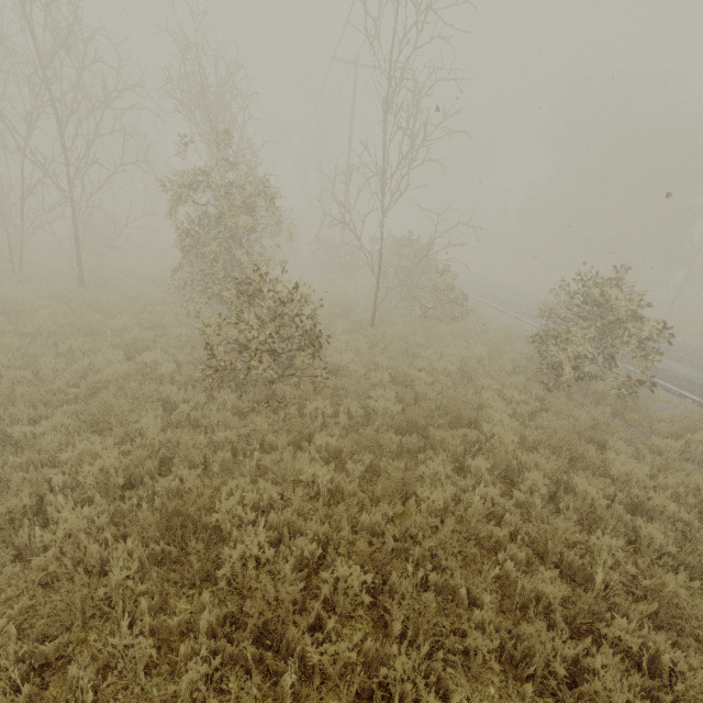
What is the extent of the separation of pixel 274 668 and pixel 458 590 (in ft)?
6.79

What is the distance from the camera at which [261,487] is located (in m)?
4.81

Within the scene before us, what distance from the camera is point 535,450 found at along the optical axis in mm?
6637

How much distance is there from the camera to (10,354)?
6906 mm

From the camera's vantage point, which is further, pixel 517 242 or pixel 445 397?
pixel 517 242

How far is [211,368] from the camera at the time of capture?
253 inches

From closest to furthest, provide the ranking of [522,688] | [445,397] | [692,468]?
[522,688]
[692,468]
[445,397]

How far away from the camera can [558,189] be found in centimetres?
3119

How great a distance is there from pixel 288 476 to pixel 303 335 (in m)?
2.84

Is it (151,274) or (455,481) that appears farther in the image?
(151,274)

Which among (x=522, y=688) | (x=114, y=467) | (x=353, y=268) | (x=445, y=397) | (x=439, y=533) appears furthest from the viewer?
(x=353, y=268)

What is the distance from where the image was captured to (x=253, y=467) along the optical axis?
17.7 feet

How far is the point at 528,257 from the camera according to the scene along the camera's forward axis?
34.8 metres

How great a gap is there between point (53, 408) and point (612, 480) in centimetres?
988

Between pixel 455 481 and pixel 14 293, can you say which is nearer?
pixel 455 481

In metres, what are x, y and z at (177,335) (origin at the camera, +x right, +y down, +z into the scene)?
(-4.77, -0.44, 9.62)

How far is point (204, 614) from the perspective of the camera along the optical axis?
3.34 meters

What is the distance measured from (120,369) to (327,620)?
20.1 ft

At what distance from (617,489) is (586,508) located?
1026 millimetres

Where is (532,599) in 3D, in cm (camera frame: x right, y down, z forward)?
(203, 279, 396)

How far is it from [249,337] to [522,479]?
18.1ft
